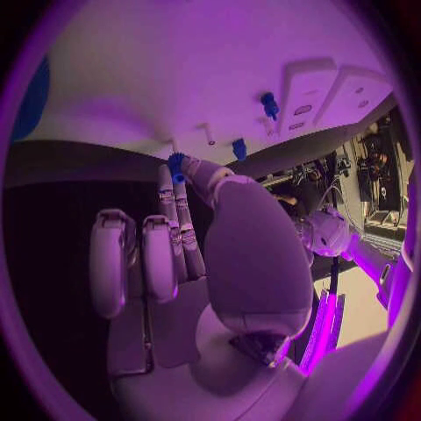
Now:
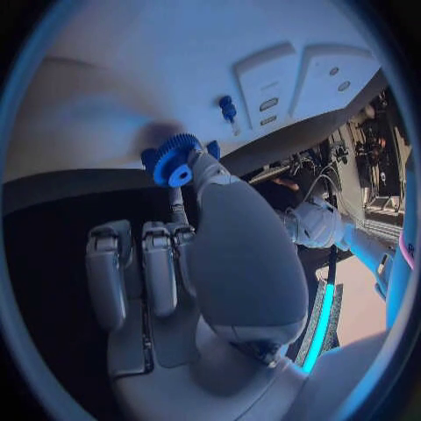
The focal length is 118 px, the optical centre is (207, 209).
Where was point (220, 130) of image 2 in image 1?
[252, 128]
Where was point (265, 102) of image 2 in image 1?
[301, 107]
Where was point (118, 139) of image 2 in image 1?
[150, 111]
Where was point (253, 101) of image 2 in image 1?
[293, 104]
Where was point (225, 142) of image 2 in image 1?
[254, 141]
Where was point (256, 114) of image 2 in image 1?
[289, 118]
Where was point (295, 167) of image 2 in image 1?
[298, 177]
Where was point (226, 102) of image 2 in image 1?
[269, 99]
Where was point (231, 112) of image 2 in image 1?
[274, 109]
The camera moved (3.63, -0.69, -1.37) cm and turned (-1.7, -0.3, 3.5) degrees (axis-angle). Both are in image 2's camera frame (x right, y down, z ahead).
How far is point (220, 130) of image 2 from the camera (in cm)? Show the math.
In image 1: (252, 128)
Lens distortion: too large to triangulate
Depth by eye ≈ 14.6 cm
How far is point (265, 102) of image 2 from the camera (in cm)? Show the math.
In image 1: (301, 107)
Lens distortion: too large to triangulate
Depth by eye ≈ 9.8 cm
